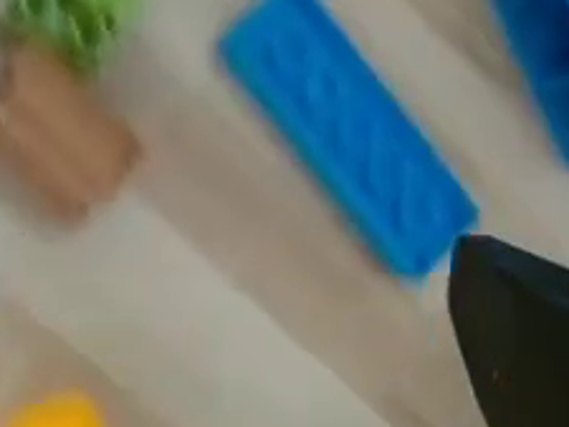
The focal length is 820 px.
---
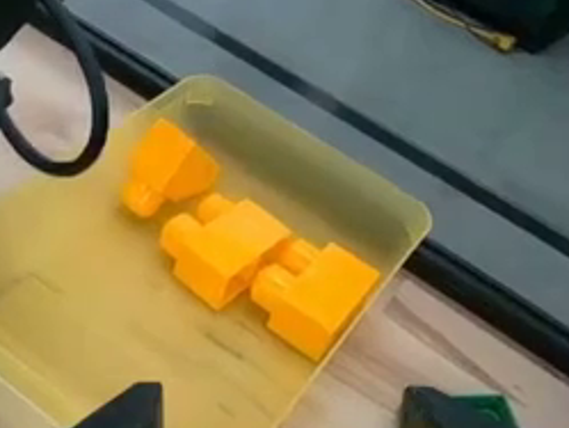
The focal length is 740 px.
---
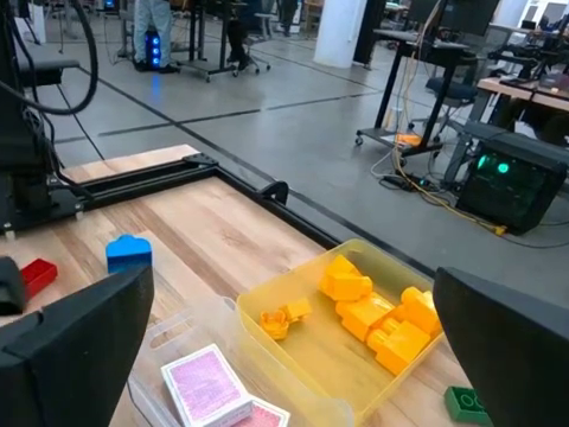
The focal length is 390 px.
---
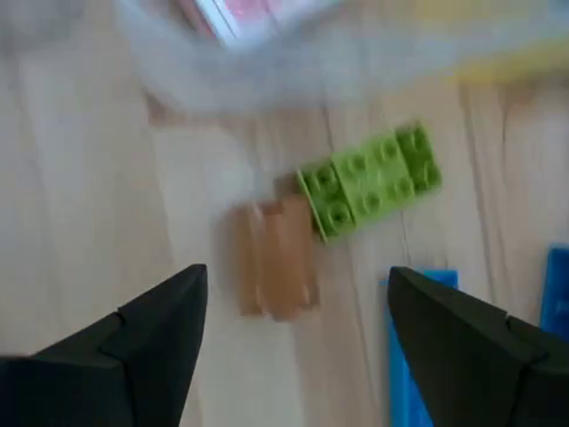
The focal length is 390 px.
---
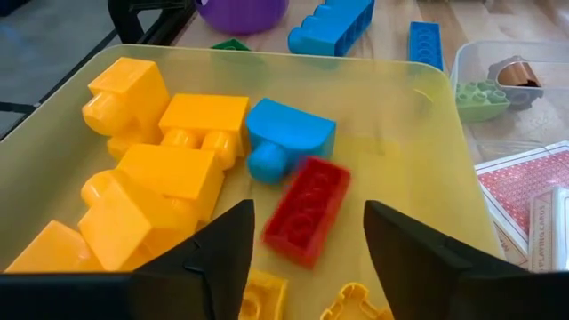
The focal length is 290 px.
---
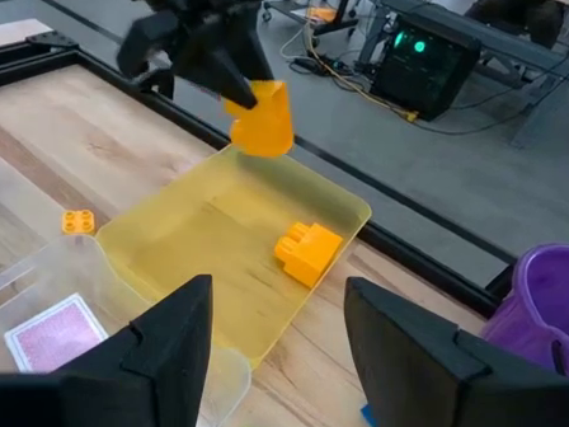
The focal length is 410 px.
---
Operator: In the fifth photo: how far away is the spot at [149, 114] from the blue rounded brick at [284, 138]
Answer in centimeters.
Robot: Around 10.3 centimetres
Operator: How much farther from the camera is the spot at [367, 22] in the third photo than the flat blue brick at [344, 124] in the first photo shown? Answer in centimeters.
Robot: 531.3 centimetres
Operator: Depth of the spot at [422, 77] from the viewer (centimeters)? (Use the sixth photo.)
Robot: Around 273.6 centimetres
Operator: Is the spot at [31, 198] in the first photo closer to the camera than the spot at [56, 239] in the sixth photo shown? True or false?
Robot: True
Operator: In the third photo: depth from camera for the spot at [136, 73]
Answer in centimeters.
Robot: Around 479.8 centimetres
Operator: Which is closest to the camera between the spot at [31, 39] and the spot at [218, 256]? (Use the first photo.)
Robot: The spot at [31, 39]
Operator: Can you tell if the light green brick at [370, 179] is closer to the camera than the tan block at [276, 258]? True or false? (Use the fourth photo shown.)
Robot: False
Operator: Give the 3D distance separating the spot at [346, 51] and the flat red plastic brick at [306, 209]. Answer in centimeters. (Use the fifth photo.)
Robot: Around 22.0 centimetres
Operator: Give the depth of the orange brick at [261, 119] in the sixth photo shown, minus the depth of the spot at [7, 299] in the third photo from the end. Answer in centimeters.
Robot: 24.7 centimetres
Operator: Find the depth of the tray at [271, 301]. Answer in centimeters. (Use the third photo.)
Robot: Around 50.7 centimetres
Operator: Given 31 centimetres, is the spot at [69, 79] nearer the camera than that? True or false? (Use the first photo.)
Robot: True
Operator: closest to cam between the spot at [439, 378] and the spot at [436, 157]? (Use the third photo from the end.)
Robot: The spot at [439, 378]
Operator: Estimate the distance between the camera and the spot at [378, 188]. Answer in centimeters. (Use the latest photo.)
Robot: Around 215.9 centimetres
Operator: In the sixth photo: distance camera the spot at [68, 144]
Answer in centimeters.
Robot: Around 52.4 centimetres
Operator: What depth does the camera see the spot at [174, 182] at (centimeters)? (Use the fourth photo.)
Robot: Around 15.6 centimetres
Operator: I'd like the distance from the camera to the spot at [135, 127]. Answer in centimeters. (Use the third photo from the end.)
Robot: Around 15.2 centimetres
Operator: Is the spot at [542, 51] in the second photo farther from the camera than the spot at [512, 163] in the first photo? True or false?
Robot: True
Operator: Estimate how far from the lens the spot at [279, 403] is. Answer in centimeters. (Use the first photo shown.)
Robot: Around 26.1 centimetres
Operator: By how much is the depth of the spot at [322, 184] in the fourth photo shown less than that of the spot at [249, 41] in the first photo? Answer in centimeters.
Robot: 8.6 centimetres
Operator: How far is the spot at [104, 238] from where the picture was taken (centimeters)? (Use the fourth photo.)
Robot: Around 14.7 centimetres
